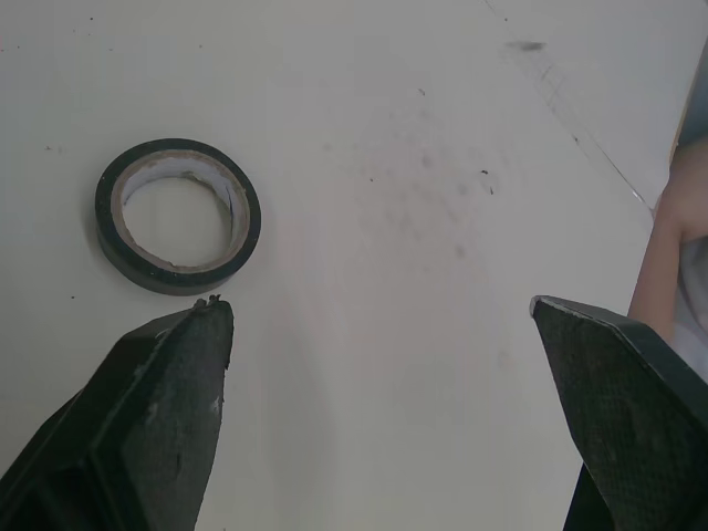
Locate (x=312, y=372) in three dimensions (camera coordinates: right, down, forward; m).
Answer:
(-0.014, 0.039, 0.157)

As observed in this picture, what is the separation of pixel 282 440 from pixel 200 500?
2.72 inches

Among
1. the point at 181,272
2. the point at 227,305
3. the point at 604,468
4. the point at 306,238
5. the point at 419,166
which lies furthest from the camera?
the point at 419,166

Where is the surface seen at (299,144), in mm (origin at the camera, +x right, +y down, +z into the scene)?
(-23, -51, 185)

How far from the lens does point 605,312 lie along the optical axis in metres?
0.079

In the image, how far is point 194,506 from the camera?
2.85 inches

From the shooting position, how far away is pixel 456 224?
22.0cm

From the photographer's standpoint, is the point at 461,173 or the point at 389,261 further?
the point at 461,173

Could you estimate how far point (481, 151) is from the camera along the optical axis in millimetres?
245

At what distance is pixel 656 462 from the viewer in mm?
61

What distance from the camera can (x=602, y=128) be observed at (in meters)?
0.324

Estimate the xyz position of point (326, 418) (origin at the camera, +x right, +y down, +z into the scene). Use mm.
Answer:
(-9, 54, 153)

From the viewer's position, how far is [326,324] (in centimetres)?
16.7

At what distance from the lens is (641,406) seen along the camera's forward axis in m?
0.064

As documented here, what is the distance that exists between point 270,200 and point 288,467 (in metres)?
0.096

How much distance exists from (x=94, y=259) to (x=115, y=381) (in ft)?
0.294

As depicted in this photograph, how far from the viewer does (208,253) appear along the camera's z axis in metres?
0.151

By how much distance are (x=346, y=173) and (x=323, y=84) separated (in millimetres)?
44

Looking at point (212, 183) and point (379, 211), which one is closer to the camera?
point (212, 183)

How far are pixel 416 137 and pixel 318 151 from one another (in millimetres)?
60

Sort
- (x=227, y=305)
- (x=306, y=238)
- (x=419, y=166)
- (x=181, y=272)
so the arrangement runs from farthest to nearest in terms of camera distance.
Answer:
(x=419, y=166) → (x=306, y=238) → (x=181, y=272) → (x=227, y=305)

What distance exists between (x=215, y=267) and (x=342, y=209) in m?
0.066

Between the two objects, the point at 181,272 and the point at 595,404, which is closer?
the point at 595,404
